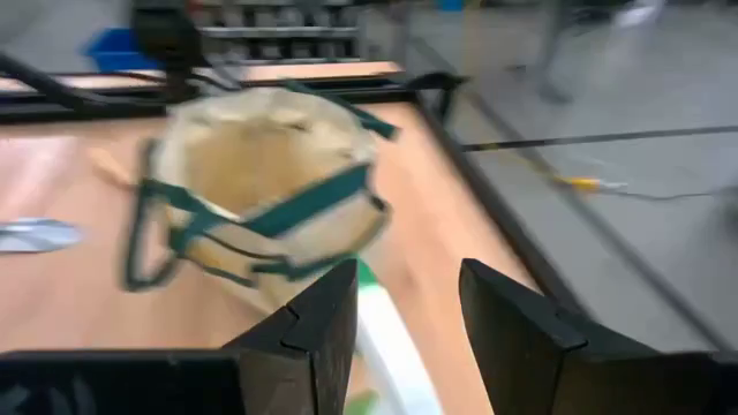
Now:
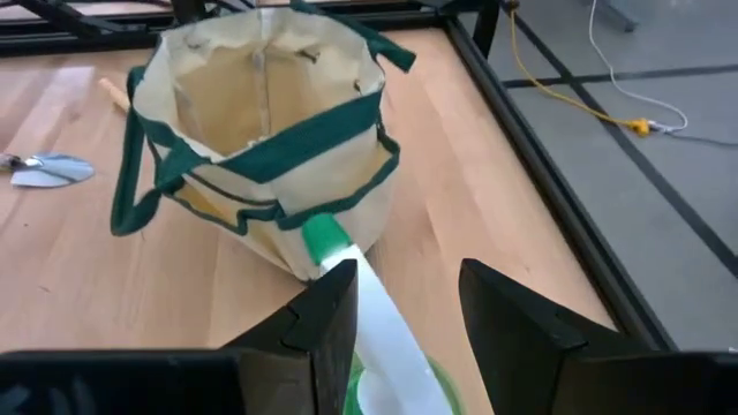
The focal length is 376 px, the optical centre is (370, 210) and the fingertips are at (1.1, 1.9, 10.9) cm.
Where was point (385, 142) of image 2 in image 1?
[374, 202]
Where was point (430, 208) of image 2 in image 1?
[411, 259]
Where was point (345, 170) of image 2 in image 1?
[342, 226]
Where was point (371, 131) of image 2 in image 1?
[364, 193]
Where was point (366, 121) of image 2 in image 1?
[360, 184]
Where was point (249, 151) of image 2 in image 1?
[267, 211]
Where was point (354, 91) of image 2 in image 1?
[345, 158]
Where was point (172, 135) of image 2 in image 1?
[190, 198]
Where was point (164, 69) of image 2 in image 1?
[178, 140]
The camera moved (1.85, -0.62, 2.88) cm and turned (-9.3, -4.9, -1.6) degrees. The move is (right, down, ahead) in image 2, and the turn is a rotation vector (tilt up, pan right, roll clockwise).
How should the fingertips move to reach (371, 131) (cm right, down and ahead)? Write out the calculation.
Same point in image 1: (364, 193)
Lens distortion: small
Corrected for the turn = (364, 193) rotated by (9.3, 4.9, 1.6) degrees = (398, 131)
Parallax in x = 398 - 371 = 27 px
Pixels from centre = 398 - 370 = 28 px
Depth = (focal length × move right - pixels from centre × move ahead) / parallax = (376 × 1.85 - 28 × 2.88) / 27 = (695.6 - 80.64) / 27 = 614.96 / 27 = 22.8 cm
Right of the camera = (x - centre x) × depth / focal length = (371 - 370) × 22.8 / 376 = 0.1 cm
Down from the camera = (y - centre y) × depth / focal length = (131 - 210) × 22.8 / 376 = -4.8 cm
From the fingertips = (right, down, depth) - fingertips = (0.1, -4.8, 22.8) - (1.1, 1.9, 10.9) = (-1.0, -6.7, 11.9) cm
Is that point where the fingertips would close? no
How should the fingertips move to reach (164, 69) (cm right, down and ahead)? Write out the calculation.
Same point in image 1: (178, 140)
Lens distortion: small
Corrected for the turn = (178, 140) rotated by (9.3, 4.9, 1.6) degrees = (212, 73)
Parallax in x = 212 - 164 = 48 px
Pixels from centre = 212 - 370 = -158 px
Depth = (focal length × move right - pixels from centre × move ahead) / parallax = (376 × 1.85 - (-158) × 2.88) / 48 = (695.6 - (-455.04)) / 48 = 1150.64 / 48 = 24.0 cm
Right of the camera ≈ -13.3 cm
Down from the camera ≈ -9.1 cm
From the fingertips = (right, down, depth) - fingertips = (-13.3, -9.1, 24.0) - (1.1, 1.9, 10.9) = (-14.4, -11.0, 13.1) cm
Is that point where the fingertips would close? no
